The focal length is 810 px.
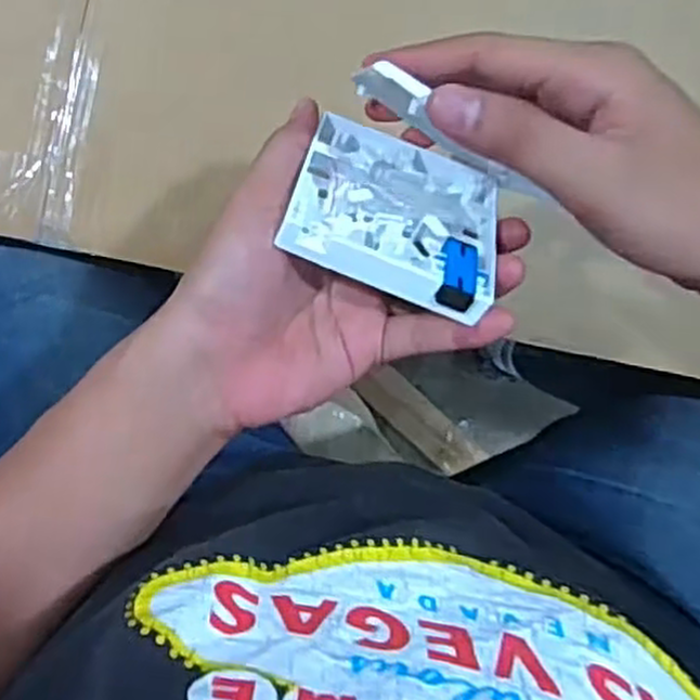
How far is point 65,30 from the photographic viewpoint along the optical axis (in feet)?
1.702

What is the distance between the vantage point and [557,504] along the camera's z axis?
0.608 m

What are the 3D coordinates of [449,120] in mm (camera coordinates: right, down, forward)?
(33, -82, 291)

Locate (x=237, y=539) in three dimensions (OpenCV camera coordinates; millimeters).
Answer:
(-47, 72, 334)

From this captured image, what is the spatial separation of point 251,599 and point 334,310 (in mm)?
124

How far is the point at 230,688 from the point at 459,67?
0.239m

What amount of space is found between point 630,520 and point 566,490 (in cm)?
3.9

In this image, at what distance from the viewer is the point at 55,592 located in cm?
33.2

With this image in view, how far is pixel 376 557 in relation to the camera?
34.2 centimetres

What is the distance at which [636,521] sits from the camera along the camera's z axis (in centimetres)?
59.4

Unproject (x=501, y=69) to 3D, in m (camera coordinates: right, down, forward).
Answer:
(0.057, -0.112, 0.327)

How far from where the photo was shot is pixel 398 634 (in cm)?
30.9

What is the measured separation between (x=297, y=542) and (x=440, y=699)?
0.082 metres

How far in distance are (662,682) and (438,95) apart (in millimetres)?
218

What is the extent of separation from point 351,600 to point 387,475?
0.315 ft

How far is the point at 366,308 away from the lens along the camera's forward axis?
0.369 m

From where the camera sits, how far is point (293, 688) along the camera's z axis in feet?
0.879

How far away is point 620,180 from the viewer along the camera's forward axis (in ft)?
0.990
